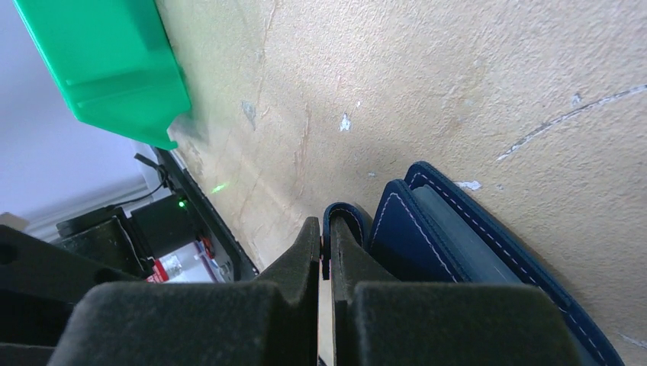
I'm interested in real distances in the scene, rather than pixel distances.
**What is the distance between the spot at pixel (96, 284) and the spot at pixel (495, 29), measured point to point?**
~6.2 inches

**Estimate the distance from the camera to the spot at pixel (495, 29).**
~3.0 inches

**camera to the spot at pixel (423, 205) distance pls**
~4.0 inches

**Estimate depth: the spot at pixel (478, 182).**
~3.8 inches

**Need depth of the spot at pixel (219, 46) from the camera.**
~7.6 inches

